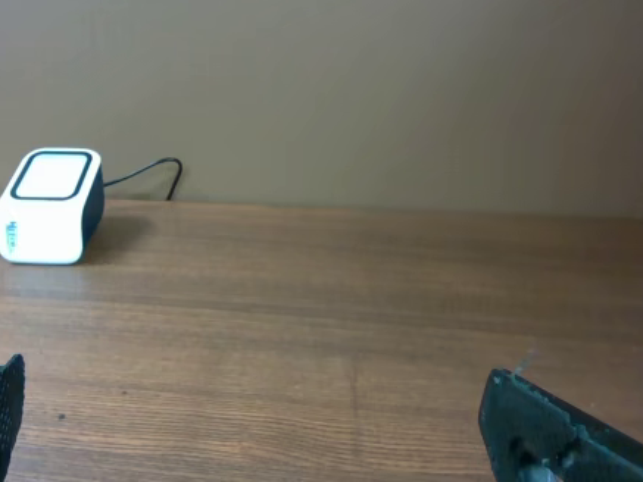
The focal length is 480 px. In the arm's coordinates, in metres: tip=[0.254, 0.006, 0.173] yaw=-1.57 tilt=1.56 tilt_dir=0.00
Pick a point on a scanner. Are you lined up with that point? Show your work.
Scanner: at (50, 206)
Going straight down, the gripper lands: below the image
Offset right in the image ≈ -0.200 m
Offset up in the image ≈ 0.360 m
Image right, in the arm's axes = (cos(yaw), sin(yaw)) = (cos(-1.57), sin(-1.57)) = (0.001, -1.000)
Image up, in the arm's axes = (-sin(yaw), cos(yaw)) = (1.000, 0.001)
Move = offset right × image right + offset up × image up = -0.200 × (0.001, -1.000) + 0.360 × (1.000, 0.001) = (0.360, 0.200) m
New position = tip + move = (0.254, 0.006) + (0.360, 0.200) = (0.614, 0.206) m
Length of the move = √(0.360² + 0.200²) = 0.412 m
Lined up (within 0.02 m)? 0.412 ≥ 0.02, so no
